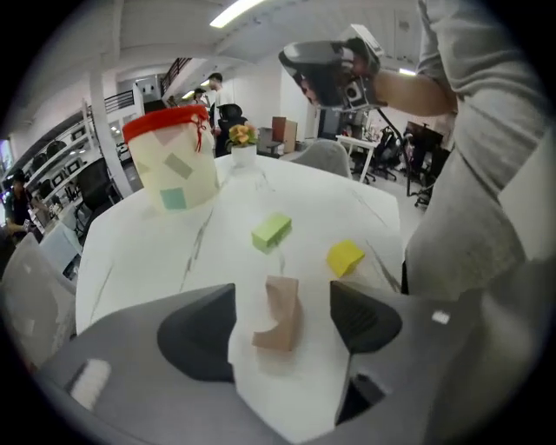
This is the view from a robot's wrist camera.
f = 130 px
Q: Distance between the lime-green block near (x=271, y=231) and the cream container near (x=170, y=162) please
In inches, please. Round it. Answer in a sentence.
A: The actual distance between the lime-green block near (x=271, y=231) and the cream container near (x=170, y=162) is close to 8 inches.
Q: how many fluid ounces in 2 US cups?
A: 16 fl oz
Q: From the camera's point of view, which is nearer: the cream container near (x=170, y=162) or the tan block near (x=279, y=312)? Answer in a sentence.
A: Between the cream container near (x=170, y=162) and the tan block near (x=279, y=312), the one closer to the camera is the tan block.
Q: How far is the lime-green block near (x=271, y=231) from where the picture was taken (inches)? Round it. Answer in a sentence.
A: Seen from the camera, the lime-green block near (x=271, y=231) lies at a depth of 7 inches.
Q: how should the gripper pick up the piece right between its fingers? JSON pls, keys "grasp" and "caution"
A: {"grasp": "center the jaws on it and close on its two opposite long sides", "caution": "close gently and keep the fingertips from scraping the tabletop"}
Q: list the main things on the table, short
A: bucket with red rim, potted flowers, green block, yellow block, tan block
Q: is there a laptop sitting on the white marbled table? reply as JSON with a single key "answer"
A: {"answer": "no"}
